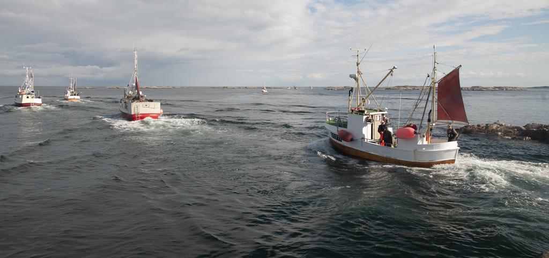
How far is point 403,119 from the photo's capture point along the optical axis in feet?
190

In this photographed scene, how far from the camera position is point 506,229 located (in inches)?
513

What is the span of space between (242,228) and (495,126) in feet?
129

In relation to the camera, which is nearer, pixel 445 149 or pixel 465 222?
pixel 465 222

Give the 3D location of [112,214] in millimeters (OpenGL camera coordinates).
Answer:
(-7645, -4044, -14516)

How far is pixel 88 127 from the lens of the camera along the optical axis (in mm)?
43250

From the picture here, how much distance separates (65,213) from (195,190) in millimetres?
6362

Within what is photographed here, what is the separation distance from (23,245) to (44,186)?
25.7 ft

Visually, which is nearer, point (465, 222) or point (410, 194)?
point (465, 222)

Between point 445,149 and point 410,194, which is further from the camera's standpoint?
point 445,149

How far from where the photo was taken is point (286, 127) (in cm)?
4688

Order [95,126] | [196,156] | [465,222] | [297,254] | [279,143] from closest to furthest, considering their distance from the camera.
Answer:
[297,254] → [465,222] → [196,156] → [279,143] → [95,126]

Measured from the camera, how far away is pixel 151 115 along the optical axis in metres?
50.2

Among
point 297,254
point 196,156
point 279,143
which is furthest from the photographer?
point 279,143

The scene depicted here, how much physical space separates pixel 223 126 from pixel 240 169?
24.5 meters

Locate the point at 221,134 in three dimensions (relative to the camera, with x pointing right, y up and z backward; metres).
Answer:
(-6.73, -0.72, -39.09)

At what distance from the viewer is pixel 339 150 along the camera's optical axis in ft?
94.1

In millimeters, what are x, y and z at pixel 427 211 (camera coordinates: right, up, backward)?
(7497, -4031, -15031)

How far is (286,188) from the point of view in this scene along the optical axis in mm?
18469

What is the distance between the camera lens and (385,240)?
481 inches

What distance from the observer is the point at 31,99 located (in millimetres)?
74250

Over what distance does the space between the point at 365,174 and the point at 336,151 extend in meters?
7.74

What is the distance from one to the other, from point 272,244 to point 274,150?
1824cm
